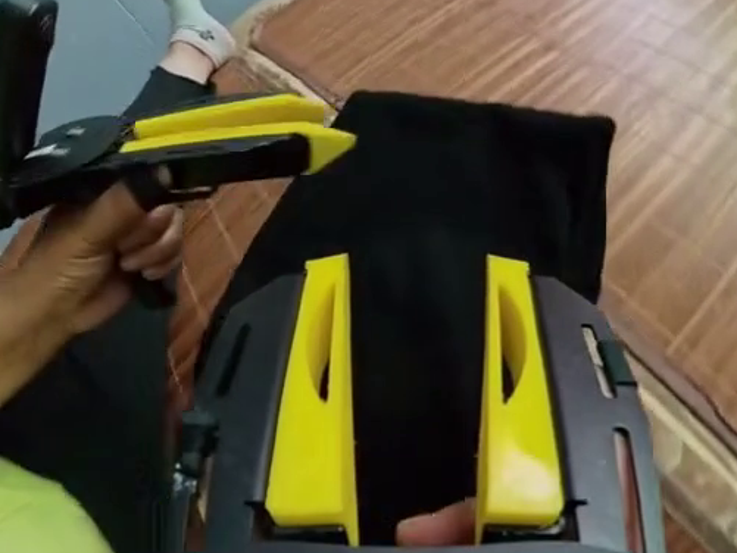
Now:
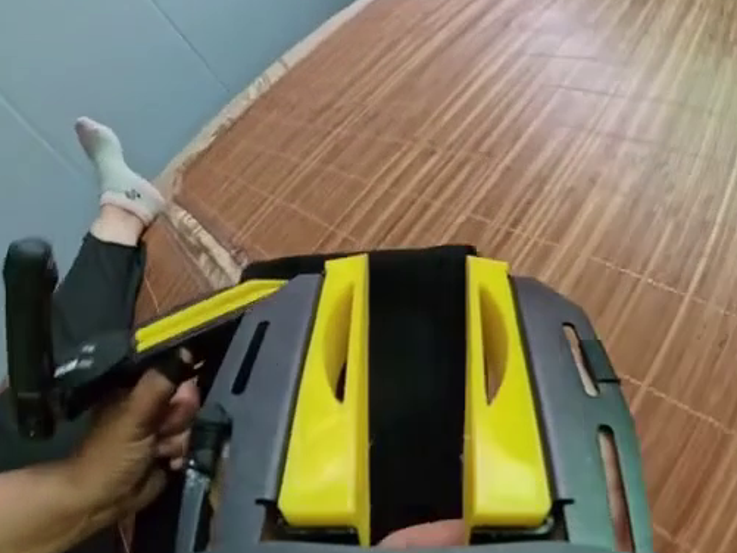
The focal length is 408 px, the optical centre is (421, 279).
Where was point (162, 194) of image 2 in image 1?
[236, 40]
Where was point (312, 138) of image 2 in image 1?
[419, 10]
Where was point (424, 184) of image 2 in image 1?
[543, 73]
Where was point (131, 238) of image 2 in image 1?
[201, 77]
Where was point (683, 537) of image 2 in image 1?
out of view
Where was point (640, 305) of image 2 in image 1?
[726, 213]
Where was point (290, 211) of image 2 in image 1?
[398, 70]
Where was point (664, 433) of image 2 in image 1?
[734, 312]
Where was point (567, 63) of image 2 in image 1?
[681, 7]
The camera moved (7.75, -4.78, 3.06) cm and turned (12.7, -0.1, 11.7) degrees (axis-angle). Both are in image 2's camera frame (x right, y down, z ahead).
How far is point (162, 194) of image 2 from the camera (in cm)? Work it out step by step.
Same point in image 1: (236, 40)
Lens distortion: too large to triangulate
Estimated depth ≈ 61.1 cm
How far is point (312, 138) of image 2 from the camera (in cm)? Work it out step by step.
Same point in image 1: (419, 10)
Lens distortion: too large to triangulate
Estimated depth ≈ 48.4 cm
